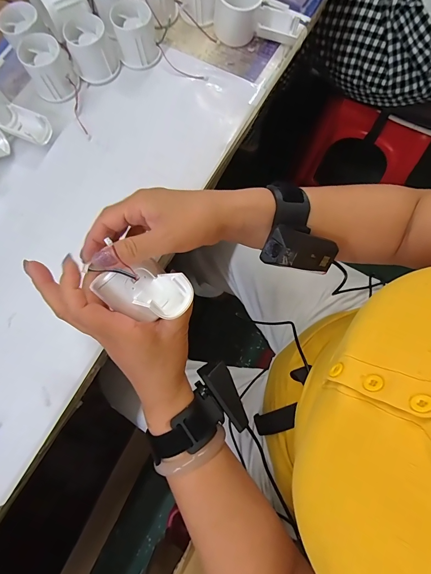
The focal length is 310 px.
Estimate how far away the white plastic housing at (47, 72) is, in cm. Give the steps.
Opposite edges: (30, 33), (67, 100)
Real size ≈ 9.9 cm
Size in the image = √((67 − 30)² + (100 − 33)²) = 77 px
Distance = focal length × real size ÷ size in the image = 310 × 9.9 ÷ 77 = 39.9 cm
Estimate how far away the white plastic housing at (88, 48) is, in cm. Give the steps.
Opposite edges: (78, 14), (107, 82)
Real size ≈ 9.7 cm
Size in the image = √((107 − 78)² + (82 − 14)²) = 74 px
Distance = focal length × real size ÷ size in the image = 310 × 9.7 ÷ 74 = 40.6 cm
